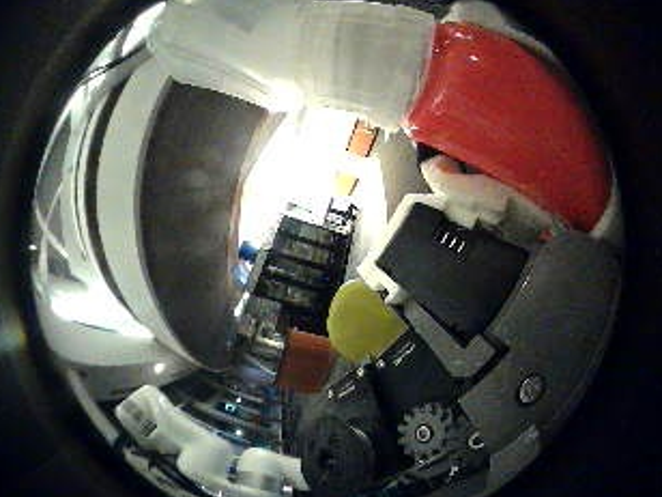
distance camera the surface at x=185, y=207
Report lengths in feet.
4.3 feet
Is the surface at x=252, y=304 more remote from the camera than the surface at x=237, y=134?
yes
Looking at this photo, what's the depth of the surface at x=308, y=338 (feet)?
7.9 feet
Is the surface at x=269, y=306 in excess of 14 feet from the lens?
no
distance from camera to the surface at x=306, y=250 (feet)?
11.7 feet
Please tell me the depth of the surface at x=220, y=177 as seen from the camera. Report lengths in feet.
5.4 feet
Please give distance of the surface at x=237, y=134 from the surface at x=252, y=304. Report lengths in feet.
10.0 feet
